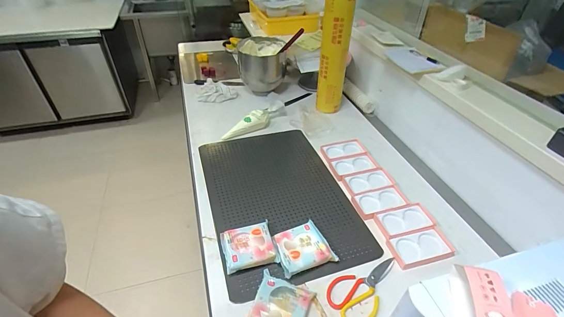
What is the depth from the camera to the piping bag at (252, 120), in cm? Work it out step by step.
Edge pixels: (224, 134), (282, 109)
True size across the view ≈ 25.0 cm
Size in the image = √((282 − 224)² + (134 − 109)²) = 63 px
Focal length ≈ 300 px
Distance from the camera = focal length × true size / size in the image = 300 × 25.0 / 63 = 119.0 cm
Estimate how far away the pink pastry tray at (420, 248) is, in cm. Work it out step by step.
Edge pixels: (392, 256), (448, 240)
True size across the view ≈ 14.9 cm
Size in the image = √((448 − 392)² + (256 − 240)²) = 58 px
Distance from the camera = focal length × true size / size in the image = 300 × 14.9 / 58 = 77.1 cm
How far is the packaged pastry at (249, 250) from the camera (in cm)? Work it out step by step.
Edge pixels: (223, 253), (272, 240)
True size across the view ≈ 12.6 cm
Size in the image = √((272 − 223)² + (253 − 240)²) = 51 px
Distance from the camera = focal length × true size / size in the image = 300 × 12.6 / 51 = 74.1 cm
